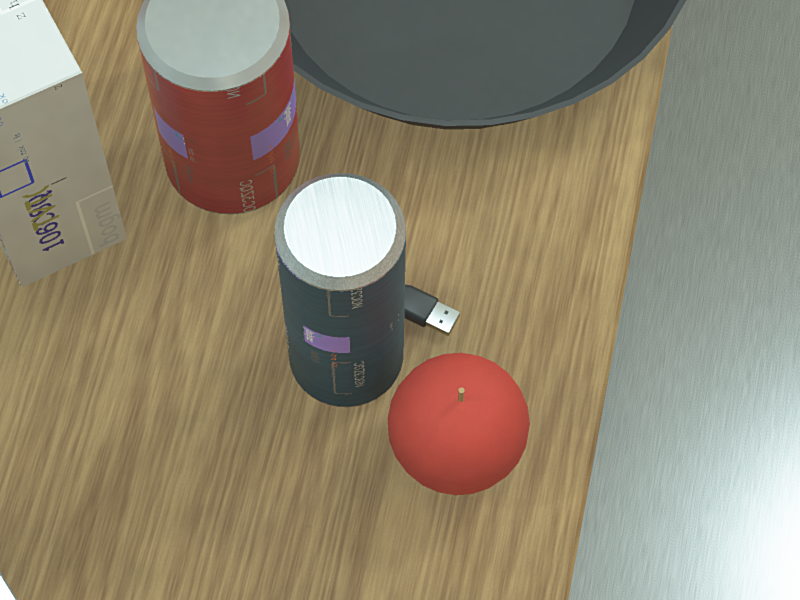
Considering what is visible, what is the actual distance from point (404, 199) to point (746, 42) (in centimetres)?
121.3

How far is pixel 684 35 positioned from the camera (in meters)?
2.071

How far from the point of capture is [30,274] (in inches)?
35.65

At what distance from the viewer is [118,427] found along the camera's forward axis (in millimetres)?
884

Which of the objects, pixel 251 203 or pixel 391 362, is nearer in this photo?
pixel 391 362

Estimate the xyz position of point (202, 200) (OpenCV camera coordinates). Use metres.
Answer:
(-0.094, -0.047, 0.917)

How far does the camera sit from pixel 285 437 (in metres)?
0.882

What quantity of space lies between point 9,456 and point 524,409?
0.771 ft

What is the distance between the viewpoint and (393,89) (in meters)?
0.955

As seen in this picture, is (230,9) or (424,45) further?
(424,45)

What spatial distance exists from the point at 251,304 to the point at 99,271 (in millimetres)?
74

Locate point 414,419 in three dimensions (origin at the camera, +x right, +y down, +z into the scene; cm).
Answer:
(0.6, 5.1, 83.1)

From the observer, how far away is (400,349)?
2.847ft

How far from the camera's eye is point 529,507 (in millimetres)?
869

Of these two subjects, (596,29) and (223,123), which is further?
(596,29)

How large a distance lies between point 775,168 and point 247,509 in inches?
49.04

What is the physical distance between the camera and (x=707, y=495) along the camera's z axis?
1.853 m

